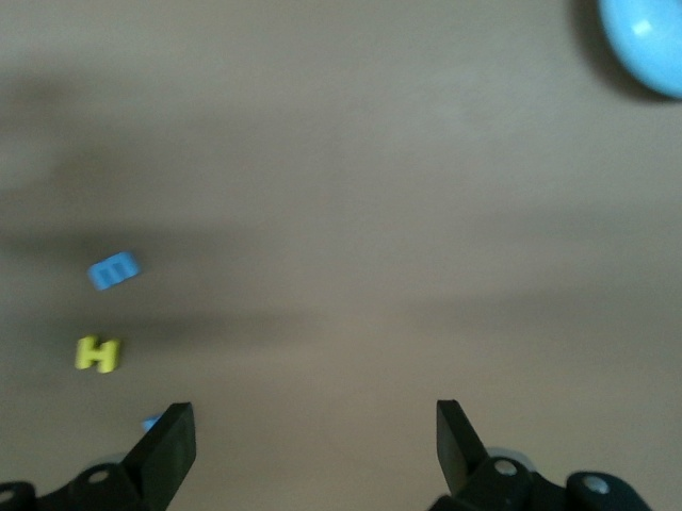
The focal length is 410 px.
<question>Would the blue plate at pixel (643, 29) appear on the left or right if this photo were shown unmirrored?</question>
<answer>right</answer>
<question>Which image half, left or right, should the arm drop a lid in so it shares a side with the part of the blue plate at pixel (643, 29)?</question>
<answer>right</answer>
